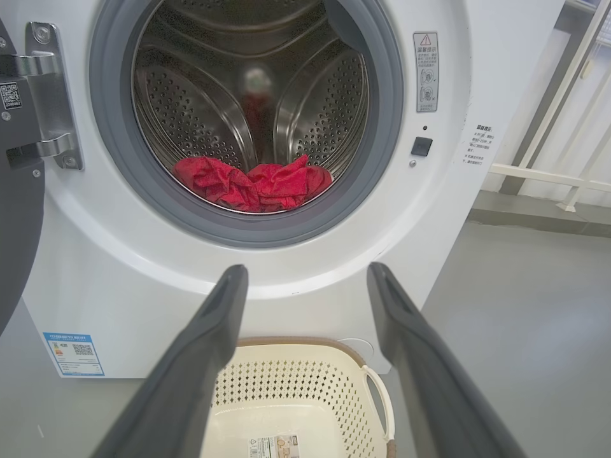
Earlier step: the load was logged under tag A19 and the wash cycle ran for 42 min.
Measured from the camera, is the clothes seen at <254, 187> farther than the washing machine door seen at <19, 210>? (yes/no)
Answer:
Yes.
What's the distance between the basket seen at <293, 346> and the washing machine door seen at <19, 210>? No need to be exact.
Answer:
39 centimetres.
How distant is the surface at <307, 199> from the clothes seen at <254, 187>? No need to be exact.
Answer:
8 centimetres.
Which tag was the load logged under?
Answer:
Tag A19
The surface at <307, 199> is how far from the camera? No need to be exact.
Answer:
48 centimetres.
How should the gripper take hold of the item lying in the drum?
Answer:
Pinch a fold and lift gently
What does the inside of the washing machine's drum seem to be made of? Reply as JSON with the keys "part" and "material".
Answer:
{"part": "drum", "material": "metal"}
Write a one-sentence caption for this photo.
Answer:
A gripper faces an open front-loading washing machine with red fabric inside and a cream basket below.
